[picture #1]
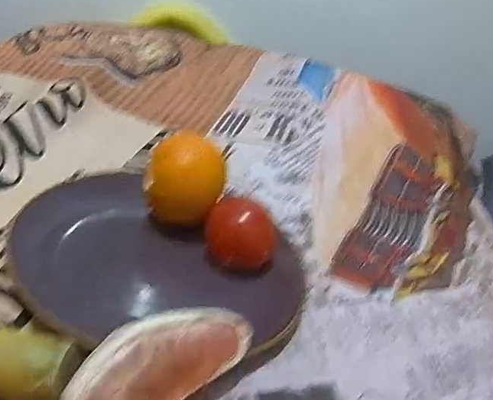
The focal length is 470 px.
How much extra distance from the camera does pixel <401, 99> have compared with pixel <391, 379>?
It's 13.4 inches farther away.
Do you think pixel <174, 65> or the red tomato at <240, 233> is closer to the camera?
The closer one is the red tomato at <240, 233>.
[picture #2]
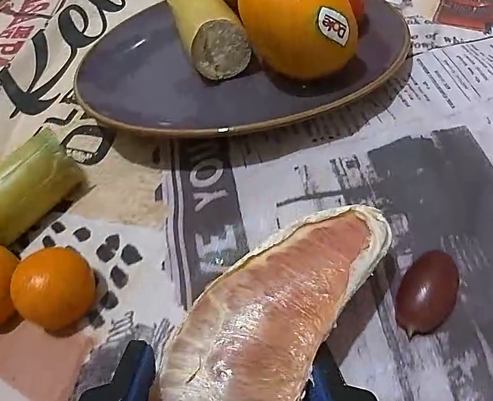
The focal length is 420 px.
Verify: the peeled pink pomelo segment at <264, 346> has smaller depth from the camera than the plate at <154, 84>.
Yes
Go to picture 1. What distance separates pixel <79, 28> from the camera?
I'd say 23.4 inches.
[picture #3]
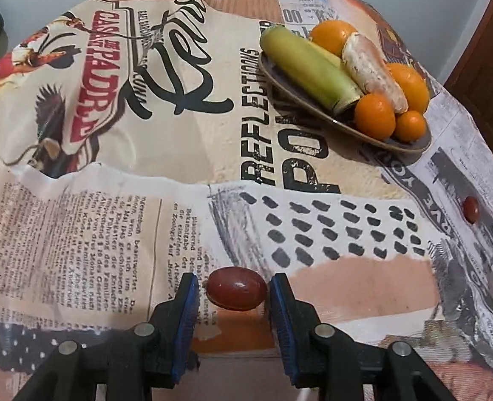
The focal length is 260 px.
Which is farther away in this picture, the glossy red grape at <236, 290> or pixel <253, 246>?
Pixel <253, 246>, by depth.
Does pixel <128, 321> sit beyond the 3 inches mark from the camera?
Yes
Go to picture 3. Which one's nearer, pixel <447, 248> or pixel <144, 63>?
That would be pixel <447, 248>.
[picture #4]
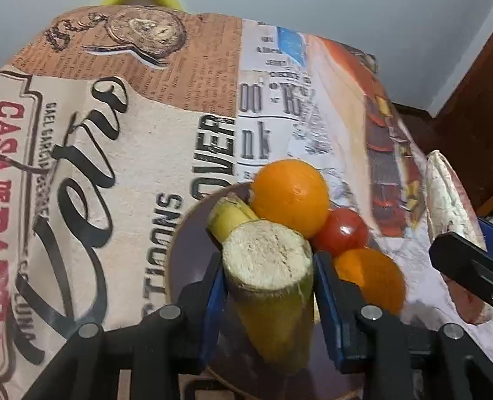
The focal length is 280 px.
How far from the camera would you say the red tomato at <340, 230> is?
8.4 inches.
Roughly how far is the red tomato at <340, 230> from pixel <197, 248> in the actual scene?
They're about 4.4 inches apart.
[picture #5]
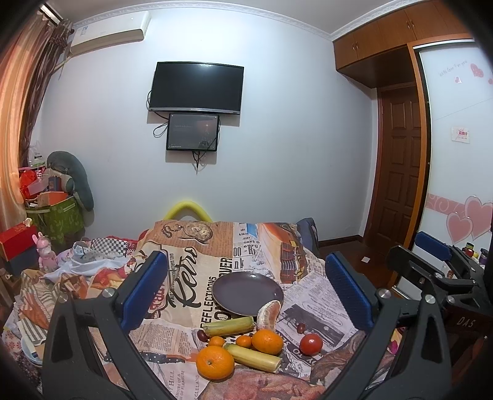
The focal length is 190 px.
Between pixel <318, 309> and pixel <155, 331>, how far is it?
The distance is about 15.8 inches.
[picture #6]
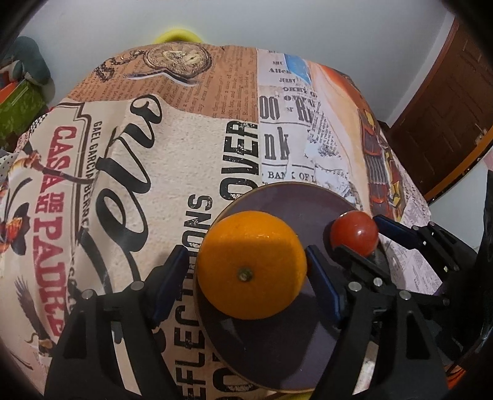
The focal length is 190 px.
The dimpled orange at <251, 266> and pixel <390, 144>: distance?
Approximately 88.2 inches.
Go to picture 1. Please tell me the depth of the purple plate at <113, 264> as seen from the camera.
It's 11.5 inches away.
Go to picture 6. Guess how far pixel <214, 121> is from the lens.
Estimated at 9.0 inches.
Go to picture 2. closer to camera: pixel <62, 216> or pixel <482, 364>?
Pixel <482, 364> is closer to the camera.
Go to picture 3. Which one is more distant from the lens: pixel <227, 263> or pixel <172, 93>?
That's pixel <172, 93>.
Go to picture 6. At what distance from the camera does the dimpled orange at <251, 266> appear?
The camera is 3.6 inches from the dimpled orange at <251, 266>.
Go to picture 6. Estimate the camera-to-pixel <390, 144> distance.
The camera is 61.7 inches from pixel <390, 144>.
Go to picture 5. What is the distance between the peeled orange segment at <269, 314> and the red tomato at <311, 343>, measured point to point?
Somewhere around 4.8 inches.
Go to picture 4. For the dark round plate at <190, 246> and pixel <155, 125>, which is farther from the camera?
Pixel <155, 125> is further.
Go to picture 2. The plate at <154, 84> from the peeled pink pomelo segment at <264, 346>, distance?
Close to 6.9 inches.
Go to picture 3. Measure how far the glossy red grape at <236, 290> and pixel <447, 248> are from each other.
About 6.8 inches.
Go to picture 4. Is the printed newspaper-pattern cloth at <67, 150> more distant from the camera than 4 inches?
Yes
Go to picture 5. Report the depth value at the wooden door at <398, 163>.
It's about 62.3 inches away.
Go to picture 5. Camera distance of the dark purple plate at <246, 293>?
Approximately 19.0 inches.
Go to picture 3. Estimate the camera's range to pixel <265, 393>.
Roughly 3.7 inches from the viewpoint.
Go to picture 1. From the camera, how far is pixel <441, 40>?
50.4 inches or so.
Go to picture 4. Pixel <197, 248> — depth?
Looks like 7.8 inches.
